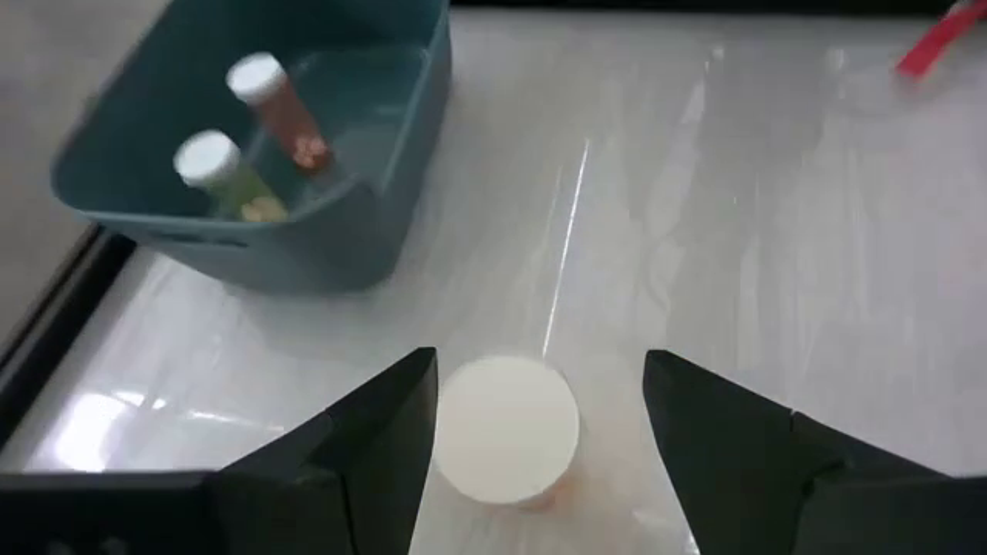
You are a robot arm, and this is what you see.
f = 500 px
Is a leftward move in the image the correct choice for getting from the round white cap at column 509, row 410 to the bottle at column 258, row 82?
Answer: yes
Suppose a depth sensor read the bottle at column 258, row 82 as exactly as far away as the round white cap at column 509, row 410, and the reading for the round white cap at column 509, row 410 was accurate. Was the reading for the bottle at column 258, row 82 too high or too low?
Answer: too low
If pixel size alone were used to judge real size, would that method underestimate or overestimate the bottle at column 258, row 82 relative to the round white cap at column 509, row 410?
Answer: underestimate
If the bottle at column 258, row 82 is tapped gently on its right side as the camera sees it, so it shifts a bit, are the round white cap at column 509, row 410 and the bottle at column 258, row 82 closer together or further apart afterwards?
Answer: further apart
